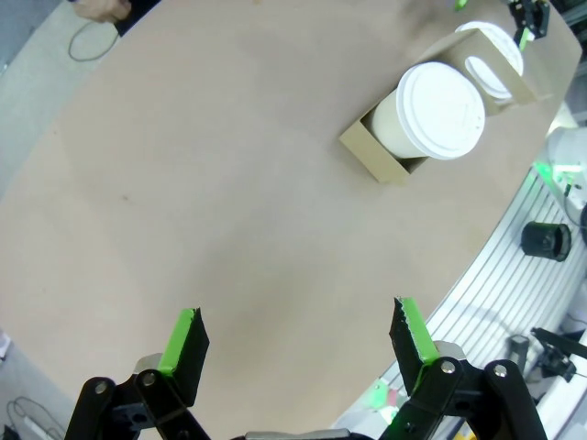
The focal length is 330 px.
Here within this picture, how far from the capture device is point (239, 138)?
40.7 cm

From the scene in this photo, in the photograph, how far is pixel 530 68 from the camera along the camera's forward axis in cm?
46.4

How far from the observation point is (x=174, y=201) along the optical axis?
1.314 feet

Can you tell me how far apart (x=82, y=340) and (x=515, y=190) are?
0.714 metres

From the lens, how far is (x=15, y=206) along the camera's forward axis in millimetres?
366

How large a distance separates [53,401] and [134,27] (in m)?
1.634

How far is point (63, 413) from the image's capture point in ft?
3.727

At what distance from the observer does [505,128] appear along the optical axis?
1.505ft

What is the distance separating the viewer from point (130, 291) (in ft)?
1.306

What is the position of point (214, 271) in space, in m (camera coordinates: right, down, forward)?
(-0.100, 0.059, 0.411)

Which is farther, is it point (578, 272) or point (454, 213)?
point (578, 272)

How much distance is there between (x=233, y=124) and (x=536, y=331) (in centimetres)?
68.4

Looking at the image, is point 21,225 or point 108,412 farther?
point 21,225

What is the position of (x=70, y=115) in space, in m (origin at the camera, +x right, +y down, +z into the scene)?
(-0.310, -0.153, 0.372)

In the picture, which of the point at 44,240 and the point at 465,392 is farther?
the point at 44,240

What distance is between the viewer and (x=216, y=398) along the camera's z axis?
419 millimetres

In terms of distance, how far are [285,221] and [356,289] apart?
132mm

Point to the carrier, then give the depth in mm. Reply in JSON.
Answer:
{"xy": [376, 151], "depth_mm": 367}
